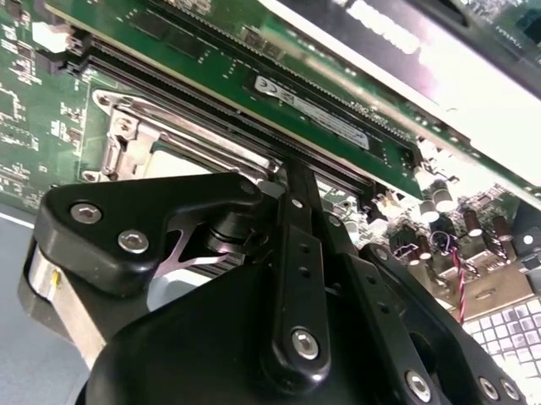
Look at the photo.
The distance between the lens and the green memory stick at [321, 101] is 127 mm.
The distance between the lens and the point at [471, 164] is 61 mm.
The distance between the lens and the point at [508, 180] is 63 mm.
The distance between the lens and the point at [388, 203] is 149 mm.
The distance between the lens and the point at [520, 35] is 107 mm.
